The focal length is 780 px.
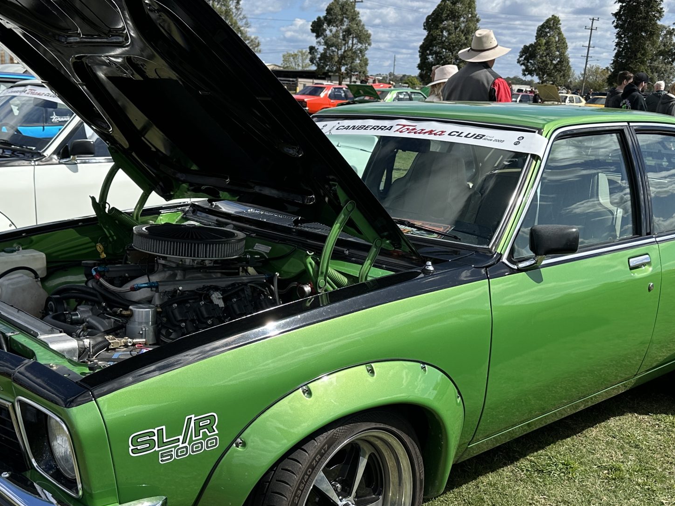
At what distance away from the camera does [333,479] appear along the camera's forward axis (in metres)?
2.70

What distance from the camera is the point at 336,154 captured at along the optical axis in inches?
103

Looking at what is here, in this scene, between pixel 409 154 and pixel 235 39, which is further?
pixel 409 154

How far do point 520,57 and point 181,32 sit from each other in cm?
7697

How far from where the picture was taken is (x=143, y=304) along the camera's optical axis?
3.04 m

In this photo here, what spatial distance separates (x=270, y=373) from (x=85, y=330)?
931 mm

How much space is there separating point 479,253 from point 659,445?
1.86 meters

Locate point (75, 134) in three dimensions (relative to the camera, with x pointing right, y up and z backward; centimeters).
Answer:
(-205, 92, -608)

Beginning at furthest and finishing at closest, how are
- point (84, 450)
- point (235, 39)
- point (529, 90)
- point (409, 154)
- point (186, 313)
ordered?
point (529, 90) > point (409, 154) > point (186, 313) > point (235, 39) > point (84, 450)

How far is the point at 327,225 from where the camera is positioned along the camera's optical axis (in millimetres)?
3220

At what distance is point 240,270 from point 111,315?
0.57m

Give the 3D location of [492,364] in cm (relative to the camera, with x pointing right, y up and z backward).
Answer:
(59, -42, -295)

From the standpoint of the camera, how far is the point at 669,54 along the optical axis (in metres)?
60.9

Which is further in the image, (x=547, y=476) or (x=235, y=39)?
(x=547, y=476)

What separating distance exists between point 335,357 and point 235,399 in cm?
37

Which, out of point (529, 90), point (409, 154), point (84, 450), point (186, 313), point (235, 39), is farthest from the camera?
point (529, 90)

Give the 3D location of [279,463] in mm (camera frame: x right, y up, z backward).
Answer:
(-176, -641, -2346)

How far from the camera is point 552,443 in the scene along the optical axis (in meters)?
4.07

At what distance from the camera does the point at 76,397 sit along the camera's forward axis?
2032 mm

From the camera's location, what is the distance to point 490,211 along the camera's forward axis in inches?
127

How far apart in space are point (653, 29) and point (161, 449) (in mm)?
50194

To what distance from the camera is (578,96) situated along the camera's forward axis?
4727 centimetres

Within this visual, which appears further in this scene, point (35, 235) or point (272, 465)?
point (35, 235)
